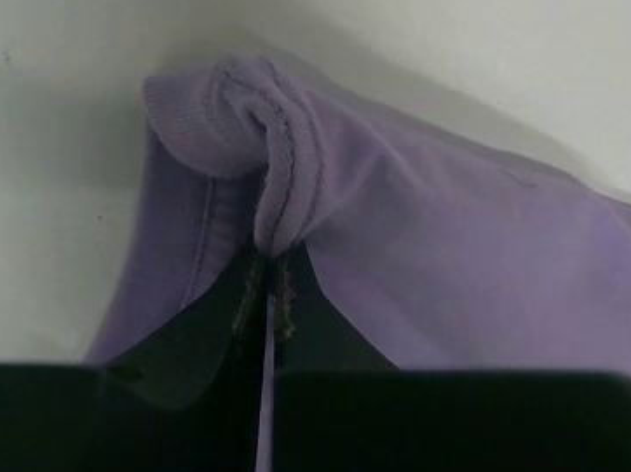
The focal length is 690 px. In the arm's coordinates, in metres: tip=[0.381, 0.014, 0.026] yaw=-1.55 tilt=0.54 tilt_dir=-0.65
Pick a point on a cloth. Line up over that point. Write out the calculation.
Cloth: at (466, 256)
Going straight down, the gripper lands at: (263, 225)
Gap right in the image ≈ 0.054 m
Gap up in the image ≈ -0.019 m
Image right, in the arm's axes = (cos(yaw), sin(yaw)) = (cos(-1.55), sin(-1.55)) = (0.021, -1.000)
Image up, in the arm's axes = (-sin(yaw), cos(yaw)) = (1.000, 0.021)
Move = gap right × image right + gap up × image up = 0.054 × (0.021, -1.000) + (-0.019) × (1.000, 0.021) = (-0.018, -0.054) m
New position = tip + move = (0.381, 0.014) + (-0.018, -0.054) = (0.363, -0.040) m
Length of the move = √((-0.018)² + (-0.054)²) = 0.057 m
Lined up to begin with (within 0.02 m)? 0.057 ≥ 0.02, so no
